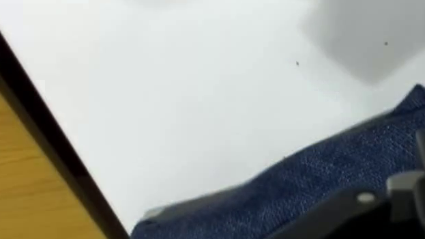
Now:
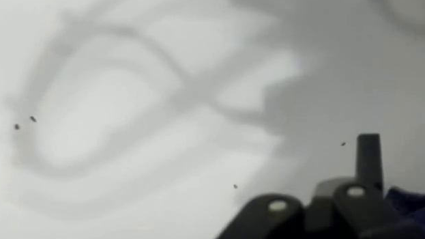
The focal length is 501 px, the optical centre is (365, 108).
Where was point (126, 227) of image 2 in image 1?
[209, 82]
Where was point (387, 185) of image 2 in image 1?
[414, 81]
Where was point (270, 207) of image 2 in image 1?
on the gripper
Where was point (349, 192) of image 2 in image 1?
on the gripper
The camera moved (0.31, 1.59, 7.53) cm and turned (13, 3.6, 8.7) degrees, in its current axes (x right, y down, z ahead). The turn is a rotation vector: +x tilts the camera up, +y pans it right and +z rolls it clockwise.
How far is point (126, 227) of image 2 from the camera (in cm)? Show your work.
In image 1: (209, 82)
Lens distortion: small
Corrected for the turn = (209, 82) rotated by (-13, -3.6, -8.7) degrees = (177, 225)
Shift in x = 177 - 126 = 51 px
Pixels from centre = 177 - 365 = -188 px
Depth = (focal length * move right - pixels from centre * move ahead) / shift = (501 * 0.31 - (-188) * 7.53) / 51 = (155.31 - (-1415.64)) / 51 = 1570.95 / 51 = 30.8 cm
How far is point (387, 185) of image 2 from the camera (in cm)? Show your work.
In image 1: (414, 81)
Lens distortion: small
Corrected for the turn = (414, 81) rotated by (-13, -3.6, -8.7) degrees = (387, 190)
Shift in y = 190 - 185 = 5 px, too small to triangulate
Depth ~ 31.9 cm
